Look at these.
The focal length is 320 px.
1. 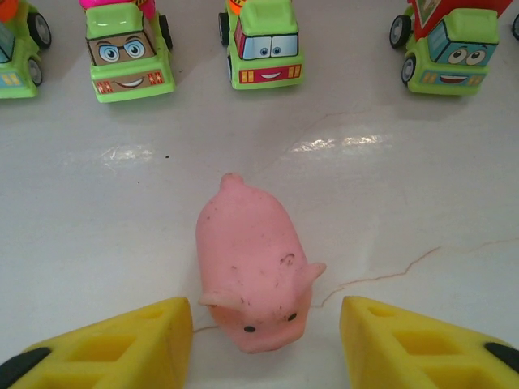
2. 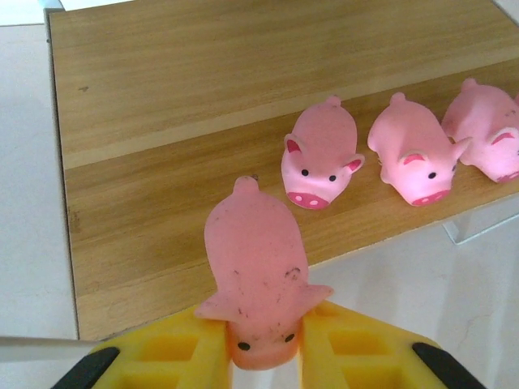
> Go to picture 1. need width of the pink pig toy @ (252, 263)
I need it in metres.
0.045
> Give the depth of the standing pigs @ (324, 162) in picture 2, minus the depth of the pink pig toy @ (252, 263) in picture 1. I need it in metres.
0.044
